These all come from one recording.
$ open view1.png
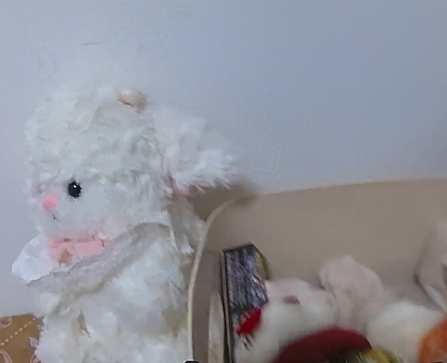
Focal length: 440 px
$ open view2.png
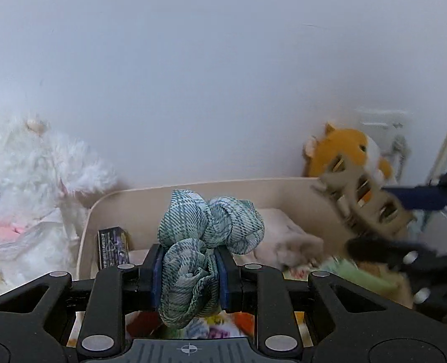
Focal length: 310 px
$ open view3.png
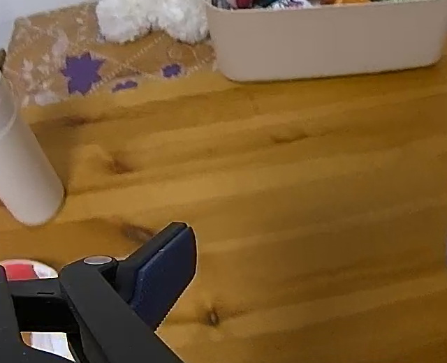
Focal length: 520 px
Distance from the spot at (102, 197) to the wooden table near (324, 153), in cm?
23.9 cm

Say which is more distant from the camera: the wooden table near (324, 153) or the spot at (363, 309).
the wooden table near (324, 153)

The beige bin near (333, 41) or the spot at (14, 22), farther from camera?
the spot at (14, 22)

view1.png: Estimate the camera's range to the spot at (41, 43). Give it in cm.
31.3 cm

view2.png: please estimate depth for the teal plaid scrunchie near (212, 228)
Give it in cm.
14.4 cm

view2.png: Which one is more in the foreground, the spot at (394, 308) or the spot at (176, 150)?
the spot at (394, 308)

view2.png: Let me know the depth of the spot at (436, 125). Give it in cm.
56.2 cm

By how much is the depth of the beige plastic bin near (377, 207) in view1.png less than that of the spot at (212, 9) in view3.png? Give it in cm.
19.1 cm

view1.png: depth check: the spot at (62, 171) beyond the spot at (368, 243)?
nope

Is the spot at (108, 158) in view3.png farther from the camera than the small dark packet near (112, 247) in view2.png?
yep

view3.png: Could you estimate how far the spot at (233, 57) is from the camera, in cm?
57.2 cm

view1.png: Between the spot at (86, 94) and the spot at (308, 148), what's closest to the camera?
the spot at (86, 94)

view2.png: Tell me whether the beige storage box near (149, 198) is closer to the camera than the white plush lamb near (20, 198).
nope

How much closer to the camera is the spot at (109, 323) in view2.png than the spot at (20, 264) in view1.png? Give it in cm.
22.6 cm

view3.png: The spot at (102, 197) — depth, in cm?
54.3 cm

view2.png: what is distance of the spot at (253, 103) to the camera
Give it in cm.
36.9 cm

